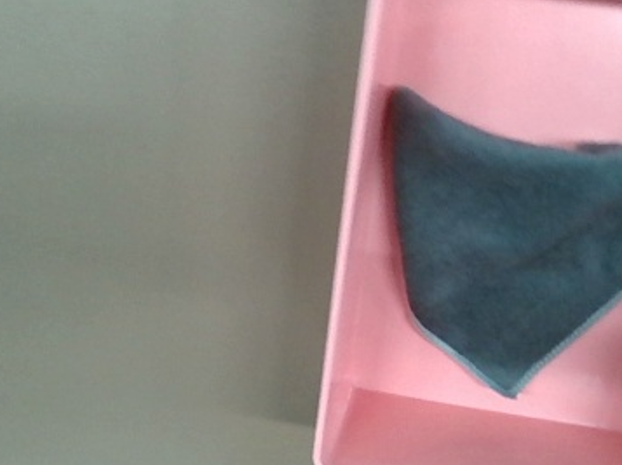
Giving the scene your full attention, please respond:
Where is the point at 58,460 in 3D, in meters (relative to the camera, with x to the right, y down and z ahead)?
(-0.214, 0.194, 0.574)

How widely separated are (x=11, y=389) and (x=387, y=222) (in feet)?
1.123

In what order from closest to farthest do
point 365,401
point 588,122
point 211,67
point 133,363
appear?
point 588,122, point 211,67, point 365,401, point 133,363

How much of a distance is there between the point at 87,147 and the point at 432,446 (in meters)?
0.319

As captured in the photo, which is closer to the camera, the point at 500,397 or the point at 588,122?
the point at 588,122

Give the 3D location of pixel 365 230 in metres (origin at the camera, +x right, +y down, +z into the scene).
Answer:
(0.037, -0.001, 0.460)

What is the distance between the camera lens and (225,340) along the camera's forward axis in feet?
1.694

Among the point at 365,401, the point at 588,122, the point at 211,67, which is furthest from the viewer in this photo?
the point at 365,401

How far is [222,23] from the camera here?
1.475ft

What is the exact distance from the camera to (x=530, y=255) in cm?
44.2

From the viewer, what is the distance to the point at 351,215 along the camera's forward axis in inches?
14.90

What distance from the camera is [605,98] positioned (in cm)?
42.0

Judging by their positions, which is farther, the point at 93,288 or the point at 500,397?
the point at 93,288

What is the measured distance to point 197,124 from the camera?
1.548 ft

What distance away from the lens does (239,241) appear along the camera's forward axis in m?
0.491

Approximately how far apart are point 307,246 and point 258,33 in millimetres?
149

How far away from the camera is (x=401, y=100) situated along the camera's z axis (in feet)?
1.431

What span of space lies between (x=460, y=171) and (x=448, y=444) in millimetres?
185

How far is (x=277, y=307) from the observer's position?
1.646 feet

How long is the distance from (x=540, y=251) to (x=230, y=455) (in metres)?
0.294

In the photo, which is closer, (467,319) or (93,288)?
(467,319)

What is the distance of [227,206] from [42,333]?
19.0cm

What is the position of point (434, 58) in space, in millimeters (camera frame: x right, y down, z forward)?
(79, -111, 431)
